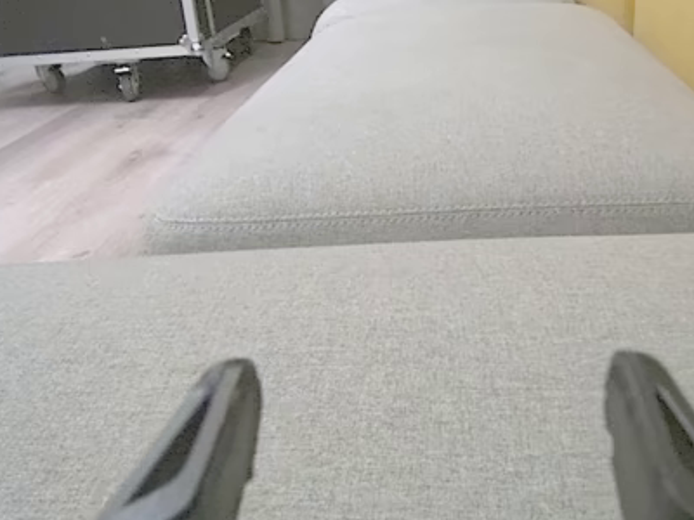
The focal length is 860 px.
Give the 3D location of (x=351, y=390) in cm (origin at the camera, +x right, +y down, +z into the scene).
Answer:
(0.2, 5.1, 33.1)

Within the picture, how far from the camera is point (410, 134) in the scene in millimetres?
758

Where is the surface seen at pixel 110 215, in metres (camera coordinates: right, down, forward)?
(-0.481, -0.088, 1.802)

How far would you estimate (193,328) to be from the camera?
395 mm

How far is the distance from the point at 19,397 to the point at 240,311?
0.10 metres

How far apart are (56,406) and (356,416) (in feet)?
0.39

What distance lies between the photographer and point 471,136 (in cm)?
74.3

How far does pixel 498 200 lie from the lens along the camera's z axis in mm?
662

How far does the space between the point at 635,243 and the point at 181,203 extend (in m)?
0.39

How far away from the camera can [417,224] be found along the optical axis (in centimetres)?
66.8

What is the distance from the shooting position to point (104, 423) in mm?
327

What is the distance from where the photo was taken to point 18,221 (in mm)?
1830

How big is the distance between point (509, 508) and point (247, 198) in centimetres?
48.2

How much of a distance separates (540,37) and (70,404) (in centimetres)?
94.8

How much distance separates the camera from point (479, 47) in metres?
1.08

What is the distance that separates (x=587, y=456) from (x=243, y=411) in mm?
209

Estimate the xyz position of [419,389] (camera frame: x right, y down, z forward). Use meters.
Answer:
(0.028, 0.050, 0.327)

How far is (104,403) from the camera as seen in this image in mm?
339
